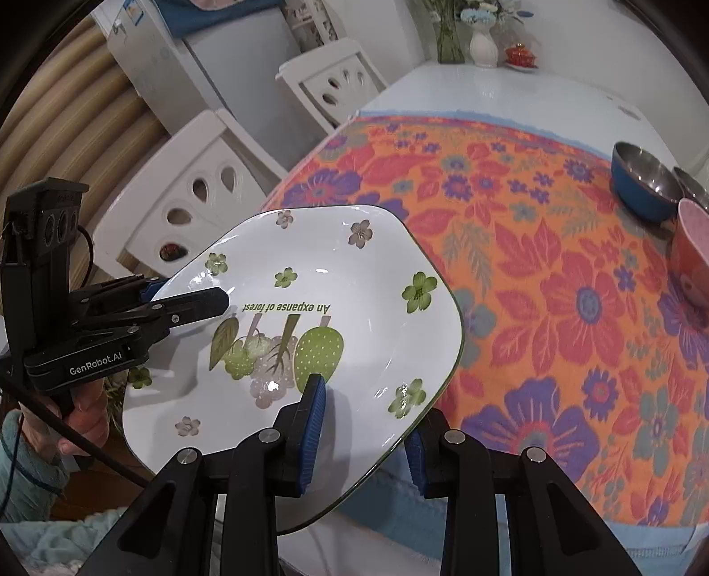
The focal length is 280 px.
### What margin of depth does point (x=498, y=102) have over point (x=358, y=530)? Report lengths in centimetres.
26.5

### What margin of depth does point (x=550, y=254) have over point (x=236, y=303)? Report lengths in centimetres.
3.8

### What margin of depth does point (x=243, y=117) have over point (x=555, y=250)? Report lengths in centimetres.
63.1

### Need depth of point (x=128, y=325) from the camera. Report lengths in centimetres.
10.7

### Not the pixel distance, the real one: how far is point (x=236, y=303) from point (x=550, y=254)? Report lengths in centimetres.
27.2

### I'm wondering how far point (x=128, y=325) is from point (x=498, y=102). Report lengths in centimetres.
65.0

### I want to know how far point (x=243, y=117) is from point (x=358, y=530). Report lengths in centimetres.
117.1

